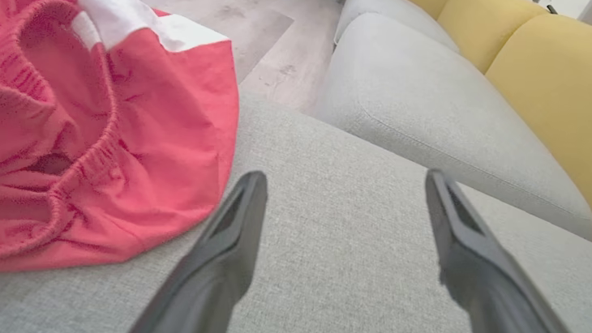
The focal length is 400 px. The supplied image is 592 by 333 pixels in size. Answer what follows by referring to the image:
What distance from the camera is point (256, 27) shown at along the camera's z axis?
193.7cm

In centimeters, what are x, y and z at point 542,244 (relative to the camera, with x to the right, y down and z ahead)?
(27.3, 8.8, 41.2)

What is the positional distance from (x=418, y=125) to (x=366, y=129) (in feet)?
0.319

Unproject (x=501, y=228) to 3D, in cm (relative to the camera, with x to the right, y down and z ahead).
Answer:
(22.0, 6.7, 40.3)

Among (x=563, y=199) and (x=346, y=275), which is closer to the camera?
(x=346, y=275)

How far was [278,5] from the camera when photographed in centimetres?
251.3

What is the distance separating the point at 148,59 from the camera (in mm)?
247

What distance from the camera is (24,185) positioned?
217mm

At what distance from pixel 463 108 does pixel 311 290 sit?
2.246 feet

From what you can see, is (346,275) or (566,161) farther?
(566,161)

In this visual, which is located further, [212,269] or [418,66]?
[418,66]

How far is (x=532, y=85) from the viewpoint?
1.215 metres

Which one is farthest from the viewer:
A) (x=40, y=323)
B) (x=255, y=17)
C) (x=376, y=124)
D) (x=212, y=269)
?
(x=255, y=17)

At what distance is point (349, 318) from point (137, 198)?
142mm

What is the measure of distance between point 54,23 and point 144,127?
0.076 m

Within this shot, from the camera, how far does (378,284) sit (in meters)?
0.270

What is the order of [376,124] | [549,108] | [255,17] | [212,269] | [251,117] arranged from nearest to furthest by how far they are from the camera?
[212,269] → [251,117] → [376,124] → [549,108] → [255,17]

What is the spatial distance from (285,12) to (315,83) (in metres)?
0.971

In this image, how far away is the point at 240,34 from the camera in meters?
1.762

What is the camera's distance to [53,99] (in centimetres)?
20.0

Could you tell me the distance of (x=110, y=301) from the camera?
0.669 ft

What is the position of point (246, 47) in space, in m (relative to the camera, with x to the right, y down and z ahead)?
(-0.205, -0.497, 1.666)

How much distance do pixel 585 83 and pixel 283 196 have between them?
3.518ft
